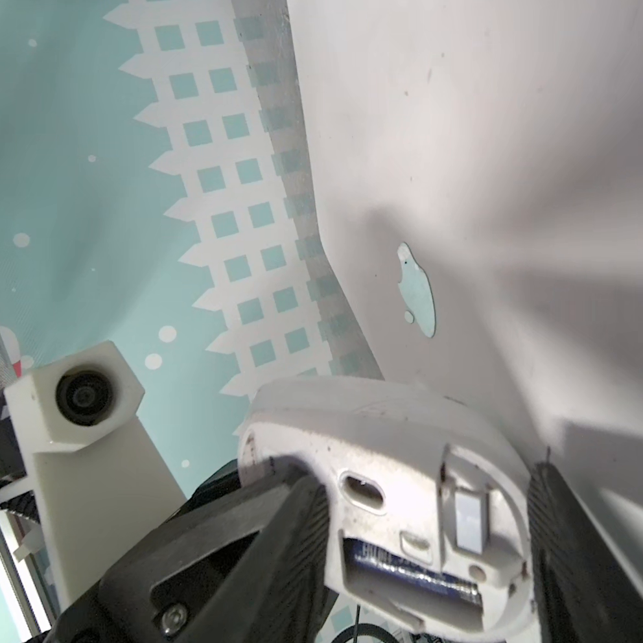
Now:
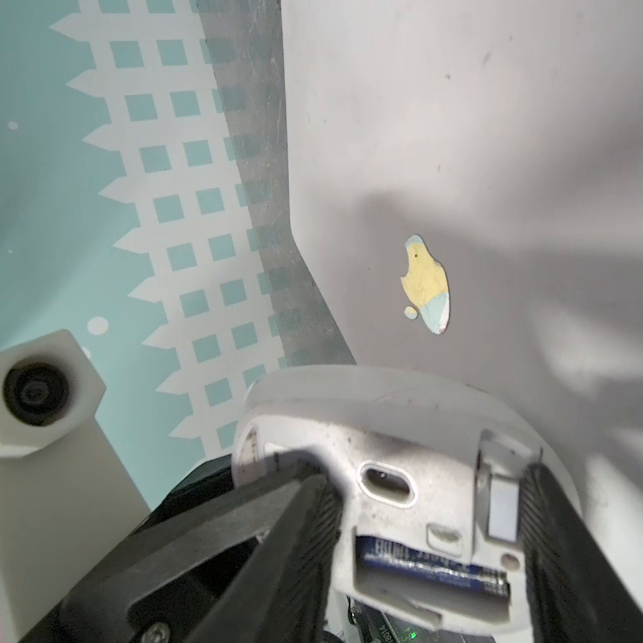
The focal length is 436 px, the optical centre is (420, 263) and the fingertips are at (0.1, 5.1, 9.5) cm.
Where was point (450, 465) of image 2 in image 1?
[415, 477]
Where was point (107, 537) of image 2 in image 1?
[142, 521]
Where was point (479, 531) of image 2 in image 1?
[447, 541]
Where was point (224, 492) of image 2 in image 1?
[233, 491]
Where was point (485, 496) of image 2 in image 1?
[450, 508]
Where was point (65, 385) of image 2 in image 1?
[109, 390]
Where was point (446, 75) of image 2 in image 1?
[405, 92]
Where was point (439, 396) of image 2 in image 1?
[411, 409]
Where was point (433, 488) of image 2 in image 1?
[402, 497]
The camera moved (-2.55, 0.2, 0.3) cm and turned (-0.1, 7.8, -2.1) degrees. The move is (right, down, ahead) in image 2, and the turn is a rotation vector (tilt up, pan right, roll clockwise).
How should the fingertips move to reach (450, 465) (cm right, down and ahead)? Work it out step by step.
In image 1: (415, 477)
Lens distortion: small
Without the rotation = (415, 477) rotated by (0.1, -7.8, 2.1) degrees = (347, 477)
Disparity in x = 347 - 450 = -103 px
Pixels from centre = 347 - 420 = -73 px
Depth = (focal length × move right - pixels from centre × move ahead) / disparity = (436 × (-2.55) - (-73) × 0.3) / (-103) = (-1111.8 - (-21.9)) / (-103) = -1089.9 / (-103) = 10.6 cm
Right of the camera ≈ 0.7 cm
Down from the camera ≈ 4.6 cm
From the fingertips = (right, down, depth) - fingertips = (0.7, 4.6, 10.6) - (0.1, 5.1, 9.5) = (0.6, -0.5, 1.1) cm
Between the fingers? maybe
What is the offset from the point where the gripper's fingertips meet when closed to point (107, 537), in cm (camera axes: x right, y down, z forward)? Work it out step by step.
In image 1: (142, 521)
Lens distortion: small
Without the rotation = (142, 521) rotated by (0.1, -7.8, 2.1) degrees = (40, 535)
Disparity in x = 40 - 107 = -67 px
Pixels from centre = 40 - 420 = -380 px
Depth = (focal length × move right - pixels from centre × move ahead) / disparity = (436 × (-2.55) - (-380) × 0.3) / (-67) = (-1111.8 - (-114)) / (-67) = -997.8 / (-67) = 14.9 cm
Right of the camera ≈ -10.7 cm
Down from the camera ≈ 8.8 cm
From the fingertips = (right, down, depth) - fingertips = (-10.7, 8.8, 14.9) - (0.1, 5.1, 9.5) = (-10.8, 3.7, 5.4) cm
Between the fingers? no
